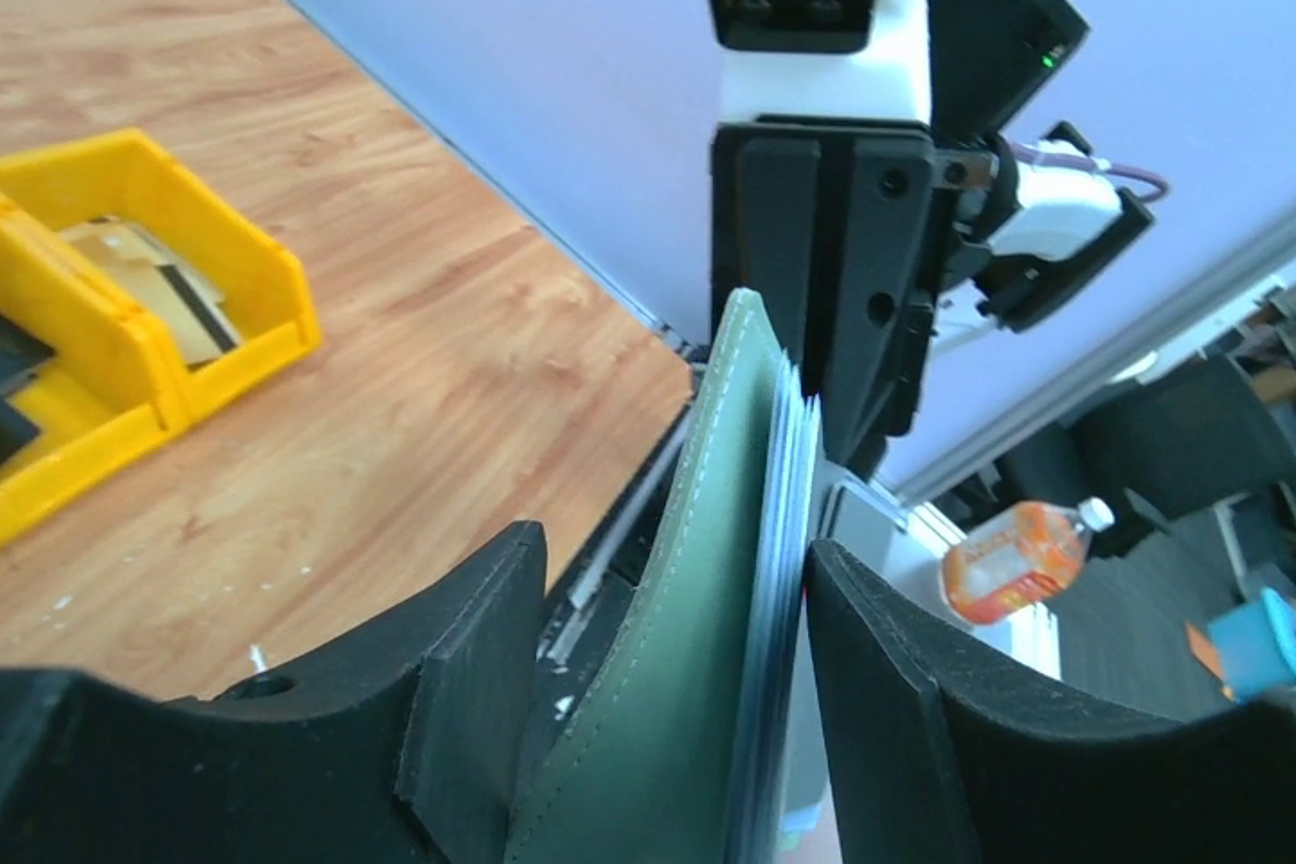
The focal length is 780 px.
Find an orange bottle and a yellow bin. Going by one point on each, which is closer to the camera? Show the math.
Orange bottle: at (1017, 558), depth ≈ 85.8 cm
Yellow bin: at (112, 175), depth ≈ 52.8 cm
Comparison: 52.8 < 85.8
Closer to the camera: yellow bin
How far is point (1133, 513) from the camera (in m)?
2.215
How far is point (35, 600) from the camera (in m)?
0.411
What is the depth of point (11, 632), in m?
0.397
